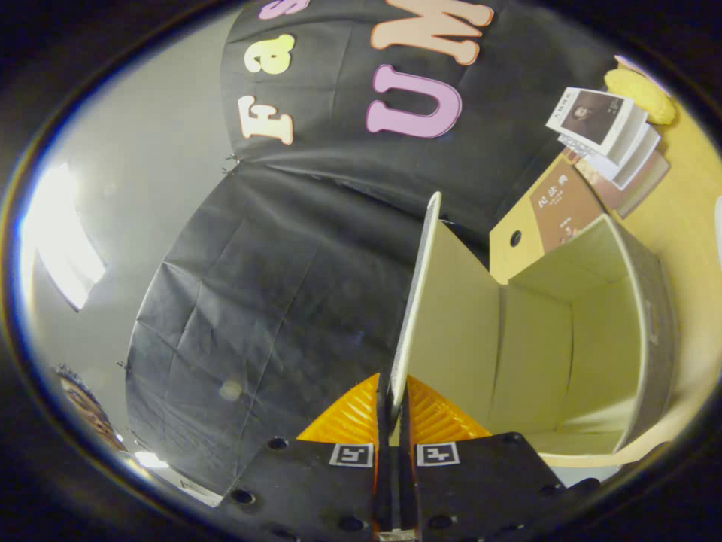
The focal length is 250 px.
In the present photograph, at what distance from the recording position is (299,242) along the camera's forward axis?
38.22 inches

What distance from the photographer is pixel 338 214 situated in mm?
1011

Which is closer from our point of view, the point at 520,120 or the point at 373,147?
the point at 520,120

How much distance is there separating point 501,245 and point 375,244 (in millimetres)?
478

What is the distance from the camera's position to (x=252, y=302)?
86.2 cm

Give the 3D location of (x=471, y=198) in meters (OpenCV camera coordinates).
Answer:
(0.414, -0.328, 0.845)

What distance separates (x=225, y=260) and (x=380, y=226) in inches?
26.51

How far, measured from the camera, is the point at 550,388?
223 mm

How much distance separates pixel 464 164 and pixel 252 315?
38.47 inches

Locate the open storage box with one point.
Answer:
[584, 331]

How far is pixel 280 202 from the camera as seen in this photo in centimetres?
105.2

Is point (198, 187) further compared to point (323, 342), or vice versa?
point (198, 187)

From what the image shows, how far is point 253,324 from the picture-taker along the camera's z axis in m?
0.824

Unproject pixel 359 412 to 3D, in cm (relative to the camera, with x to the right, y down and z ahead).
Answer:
(-0.3, 7.5, 9.6)

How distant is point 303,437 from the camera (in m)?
0.076

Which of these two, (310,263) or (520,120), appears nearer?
(520,120)

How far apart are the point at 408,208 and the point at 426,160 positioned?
0.264 meters

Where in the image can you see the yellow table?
[690,218]

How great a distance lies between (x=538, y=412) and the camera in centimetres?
20.8
